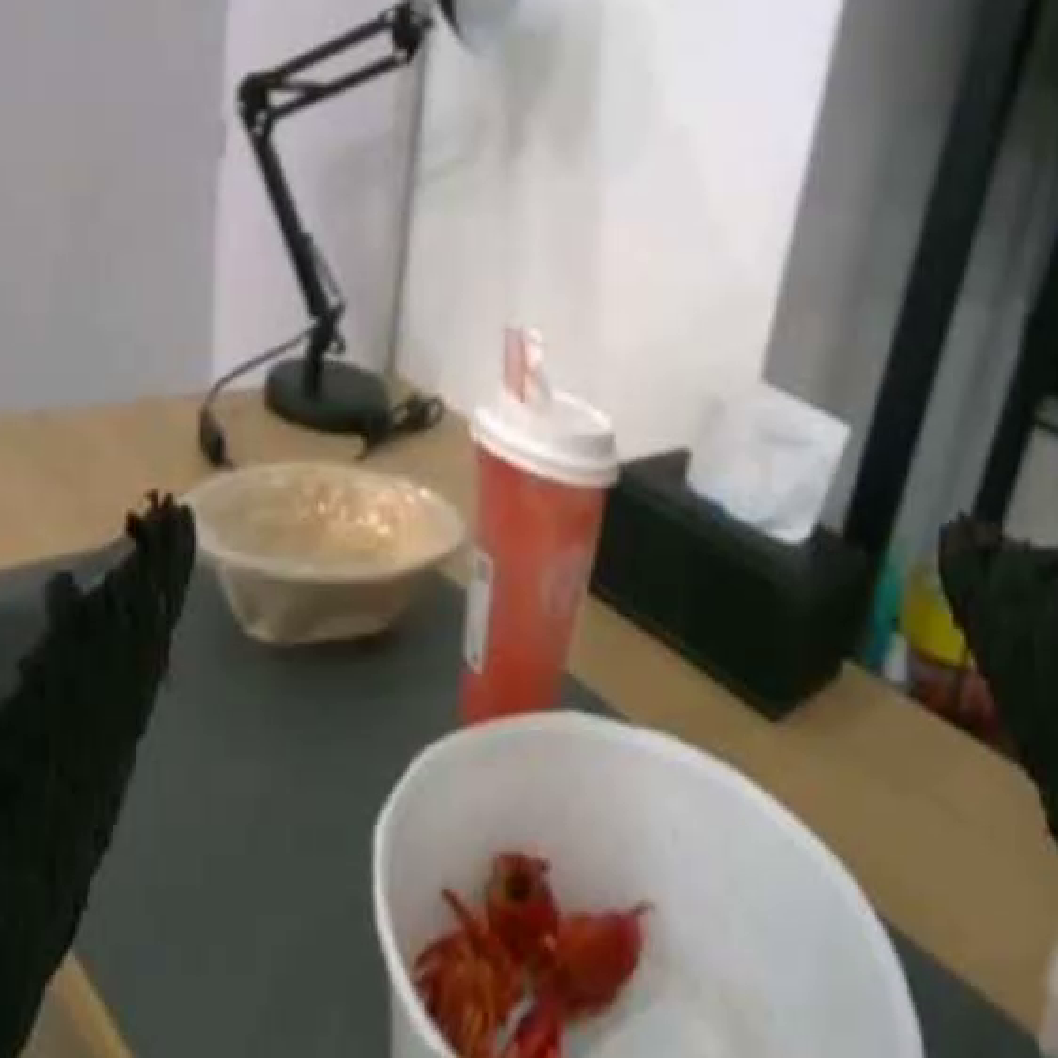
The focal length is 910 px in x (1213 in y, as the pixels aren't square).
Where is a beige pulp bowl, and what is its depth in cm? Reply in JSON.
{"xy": [292, 531], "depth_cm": 70.9}
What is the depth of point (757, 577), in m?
0.73
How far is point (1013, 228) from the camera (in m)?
1.10
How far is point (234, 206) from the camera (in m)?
1.42
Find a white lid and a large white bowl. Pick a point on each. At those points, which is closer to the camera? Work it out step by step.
White lid: at (556, 437), depth: about 50.0 cm
Large white bowl: at (763, 1015), depth: about 44.4 cm
Compare the depths: 44.4 < 50.0
Answer: large white bowl
